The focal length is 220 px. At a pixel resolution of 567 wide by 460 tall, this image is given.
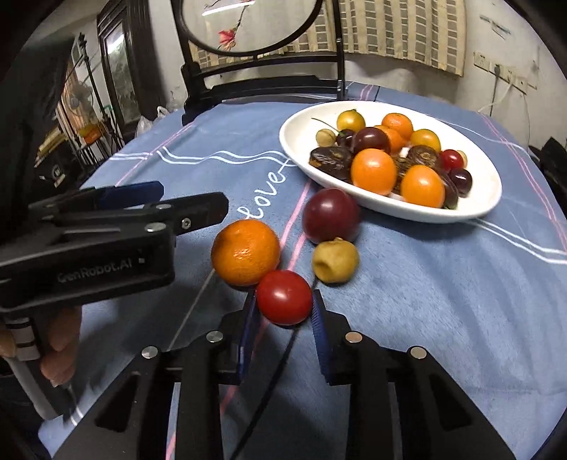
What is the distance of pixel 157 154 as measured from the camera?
0.918 ft

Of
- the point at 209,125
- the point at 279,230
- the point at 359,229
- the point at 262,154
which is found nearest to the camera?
the point at 359,229

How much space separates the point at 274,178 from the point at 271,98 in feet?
1.07

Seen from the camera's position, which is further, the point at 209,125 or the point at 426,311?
the point at 209,125

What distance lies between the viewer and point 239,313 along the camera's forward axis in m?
0.10

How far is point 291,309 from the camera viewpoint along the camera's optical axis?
4.16 inches

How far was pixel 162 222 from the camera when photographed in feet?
0.25

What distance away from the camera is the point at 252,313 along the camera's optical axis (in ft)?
0.32

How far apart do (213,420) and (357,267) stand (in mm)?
121

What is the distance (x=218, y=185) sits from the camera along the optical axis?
21.5cm

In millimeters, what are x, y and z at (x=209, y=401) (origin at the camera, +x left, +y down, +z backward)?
(21, 45, -46)

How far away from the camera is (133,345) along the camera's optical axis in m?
0.11

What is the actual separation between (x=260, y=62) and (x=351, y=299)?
0.45 meters

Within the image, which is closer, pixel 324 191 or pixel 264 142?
pixel 324 191

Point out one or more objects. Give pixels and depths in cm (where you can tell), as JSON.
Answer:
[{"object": "plum", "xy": [331, 215], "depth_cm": 13.0}, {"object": "blue desk", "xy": [443, 300], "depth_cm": 11.1}, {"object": "orange", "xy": [245, 252], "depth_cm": 12.0}, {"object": "white plate", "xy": [489, 198]}, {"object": "red tomato", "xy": [284, 297], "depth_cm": 10.7}]

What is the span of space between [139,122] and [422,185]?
1393 millimetres

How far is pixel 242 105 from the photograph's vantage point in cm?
40.4

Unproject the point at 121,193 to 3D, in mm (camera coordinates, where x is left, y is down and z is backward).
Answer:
(124, -36, -129)
